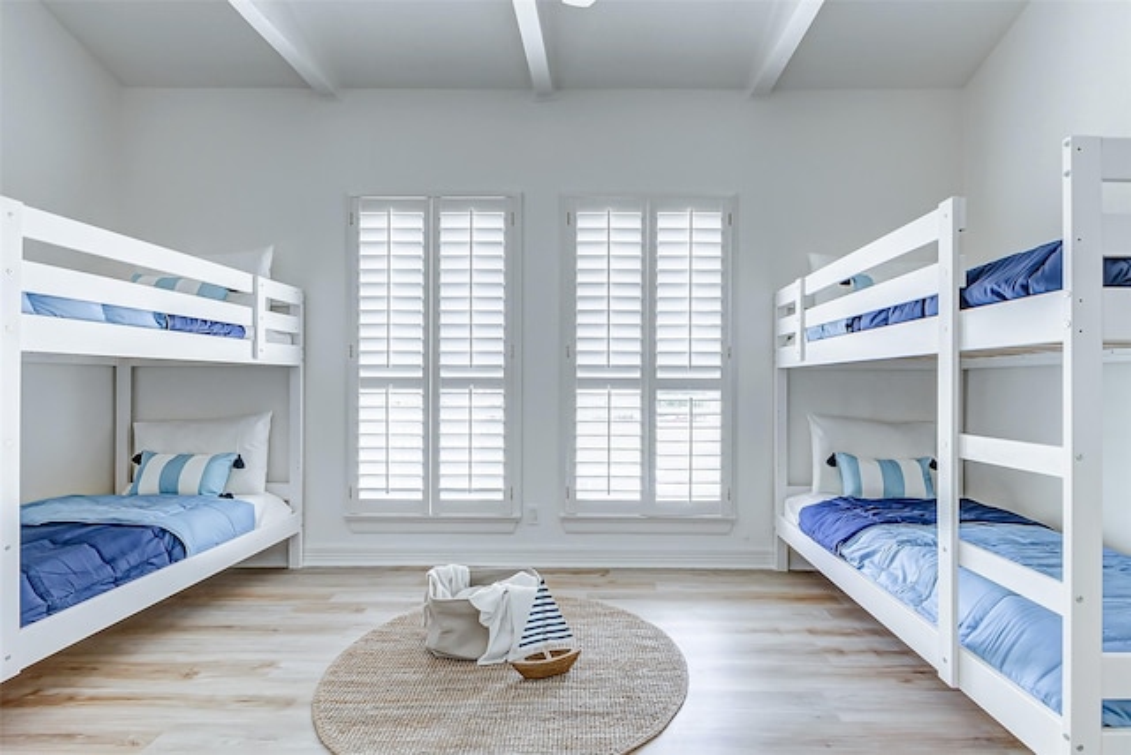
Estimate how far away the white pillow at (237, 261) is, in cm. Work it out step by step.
Edges: (202, 257), (274, 247)
Actual size ≈ 36.1 cm
Size in the image = √((274 - 202)² + (257 - 247)²) = 73 px
Focal length ≈ 750 px
Distance = focal length × actual size / size in the image = 750 × 36.1 / 73 = 370.9 cm
